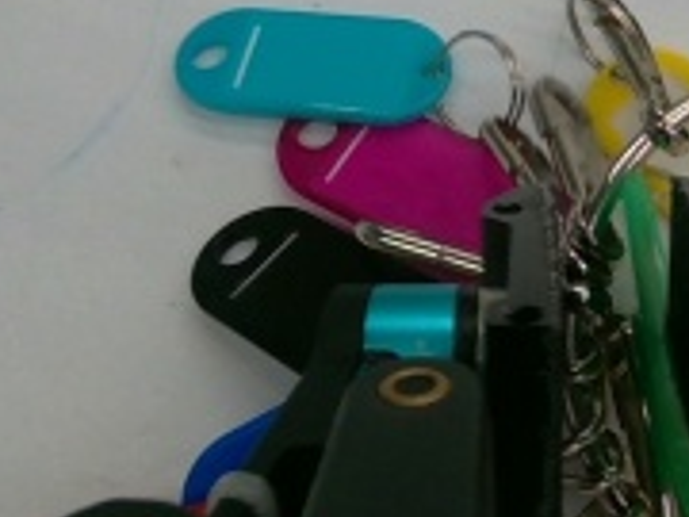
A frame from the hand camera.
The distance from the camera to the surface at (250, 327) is 12.6 centimeters.
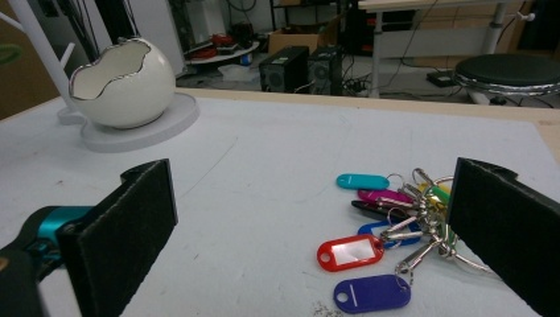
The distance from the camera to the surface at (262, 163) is 31.4 centimeters.
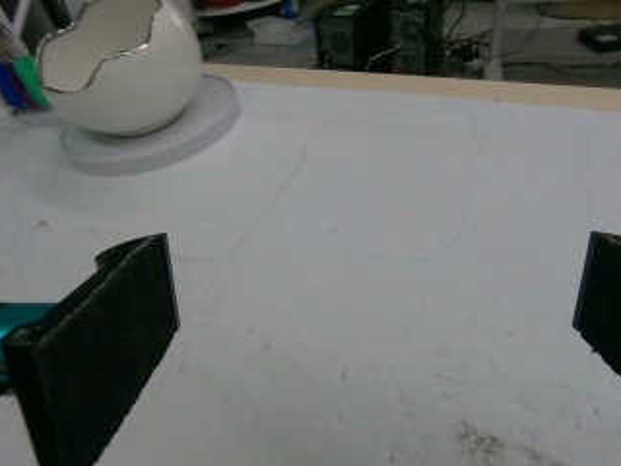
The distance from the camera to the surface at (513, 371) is 18.7 centimeters.
